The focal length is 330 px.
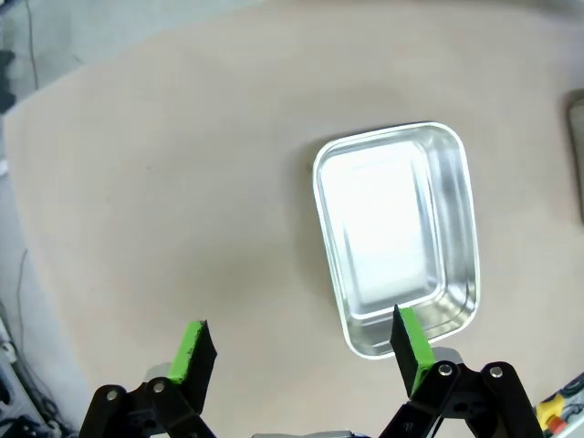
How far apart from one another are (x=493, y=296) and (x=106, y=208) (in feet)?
1.38

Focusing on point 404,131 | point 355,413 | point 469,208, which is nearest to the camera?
point 469,208

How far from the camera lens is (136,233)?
29.1 cm

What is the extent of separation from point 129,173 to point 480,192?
13.74 inches

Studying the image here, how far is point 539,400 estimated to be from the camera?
0.36 m

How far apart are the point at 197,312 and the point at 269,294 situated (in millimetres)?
73

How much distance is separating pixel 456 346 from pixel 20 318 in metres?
1.71

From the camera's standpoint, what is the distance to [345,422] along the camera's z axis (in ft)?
1.11

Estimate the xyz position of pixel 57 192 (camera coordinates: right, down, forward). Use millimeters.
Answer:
(-242, -32, 280)

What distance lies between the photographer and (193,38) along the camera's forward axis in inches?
10.57

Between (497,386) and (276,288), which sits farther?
(276,288)

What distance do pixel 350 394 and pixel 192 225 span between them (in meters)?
0.25

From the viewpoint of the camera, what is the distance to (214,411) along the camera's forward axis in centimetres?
32.5

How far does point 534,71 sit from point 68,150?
0.52m

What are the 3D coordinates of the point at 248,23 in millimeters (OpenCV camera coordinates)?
(-41, -188, 270)

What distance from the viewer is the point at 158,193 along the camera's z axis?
287 mm

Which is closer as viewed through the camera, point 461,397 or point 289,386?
point 461,397

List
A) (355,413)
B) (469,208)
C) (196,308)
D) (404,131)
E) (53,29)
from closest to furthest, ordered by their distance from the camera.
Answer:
(469,208)
(404,131)
(196,308)
(355,413)
(53,29)

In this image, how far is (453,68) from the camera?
285mm

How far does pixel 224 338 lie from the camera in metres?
0.31

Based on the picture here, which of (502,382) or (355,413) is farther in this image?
(355,413)

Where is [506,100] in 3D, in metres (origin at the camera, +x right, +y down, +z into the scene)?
(0.235, -0.135, 0.292)

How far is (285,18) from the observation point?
271 millimetres
